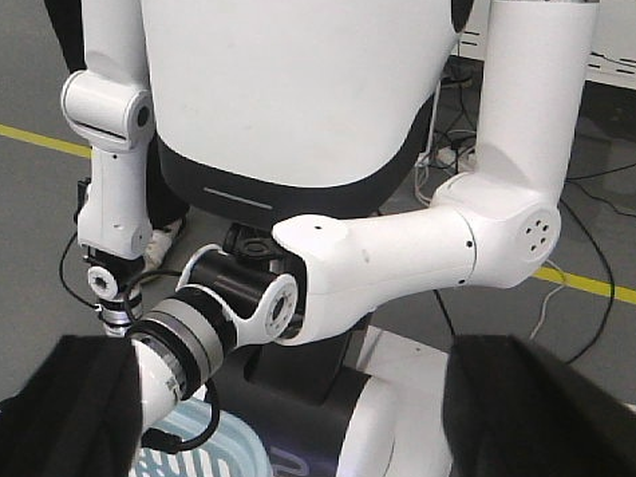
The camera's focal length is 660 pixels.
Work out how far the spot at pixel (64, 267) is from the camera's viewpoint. Approximately 1.784 meters.
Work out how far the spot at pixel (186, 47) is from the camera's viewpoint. Approximately 0.567 meters.
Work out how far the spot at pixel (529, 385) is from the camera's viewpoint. Approximately 0.105 meters.
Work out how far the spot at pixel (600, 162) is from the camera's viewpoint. Approximately 2.398 meters.
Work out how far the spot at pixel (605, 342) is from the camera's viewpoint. Approximately 1.689 meters.
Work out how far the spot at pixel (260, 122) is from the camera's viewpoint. Approximately 0.574 meters.
